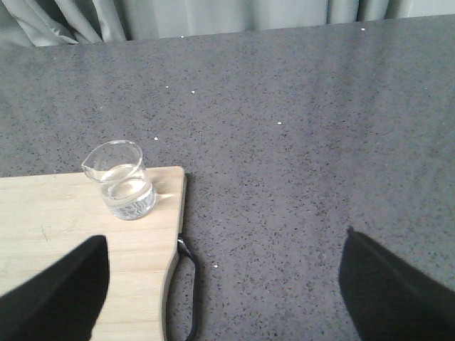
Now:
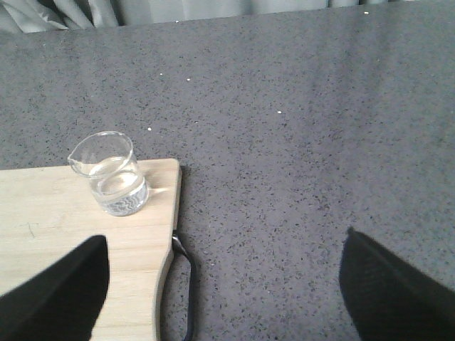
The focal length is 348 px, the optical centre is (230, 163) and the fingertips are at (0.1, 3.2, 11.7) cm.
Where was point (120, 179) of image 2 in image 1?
[129, 184]
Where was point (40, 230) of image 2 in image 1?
[53, 233]
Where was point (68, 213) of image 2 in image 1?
[79, 217]
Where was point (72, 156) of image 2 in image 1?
[86, 163]
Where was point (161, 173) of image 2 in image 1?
[168, 180]
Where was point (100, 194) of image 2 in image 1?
[110, 199]
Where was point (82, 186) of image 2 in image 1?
[93, 191]
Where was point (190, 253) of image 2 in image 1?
[194, 255]
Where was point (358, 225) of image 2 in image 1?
[355, 228]
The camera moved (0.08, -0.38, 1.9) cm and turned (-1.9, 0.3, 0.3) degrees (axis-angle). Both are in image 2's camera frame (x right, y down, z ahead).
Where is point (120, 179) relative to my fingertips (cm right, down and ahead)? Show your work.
Match in image 1: (129, 184)
Lens distortion: small
Without the rotation = (129, 184) rotated by (1.9, -0.3, -0.3) degrees = (127, 173)
Disparity in x = 127 - 120 = 7 px, too small to triangulate
Estimated depth ≈ 27.3 cm
Right of the camera = (x - centre x) · depth / focal length = (120 - 230) · 27.3 / 348 = -8.6 cm
Down from the camera = (y - centre y) · depth / focal length = (179 - 163) · 27.3 / 348 = 1.3 cm
From the fingertips = (right, down, depth) - fingertips = (-8.6, 1.3, 27.3) - (0.1, 3.2, 11.7) = (-8.7, -1.9, 15.6) cm
If I closed now, would that point be between the fingertips? no
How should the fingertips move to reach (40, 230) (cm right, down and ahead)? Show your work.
Match in image 1: (53, 233)
Lens distortion: small
Without the rotation = (53, 233) rotated by (1.9, -0.3, -0.3) degrees = (52, 222)
Disparity in x = 52 - 40 = 12 px
Pixels from centre = 52 - 230 = -178 px
Depth = (focal length · move right - pixels from centre · move ahead) / disparity = (348 · 0.08 - (-178) · 1.9) / 12 = (27.84 - (-338.2)) / 12 = 366.04 / 12 = 30.5 cm
Right of the camera ≈ -16.4 cm
Down from the camera ≈ 5.8 cm
From the fingertips = (right, down, depth) - fingertips = (-16.4, 5.8, 30.5) - (0.1, 3.2, 11.7) = (-16.5, 2.6, 18.8) cm
If I closed now, would that point be between the fingertips? no
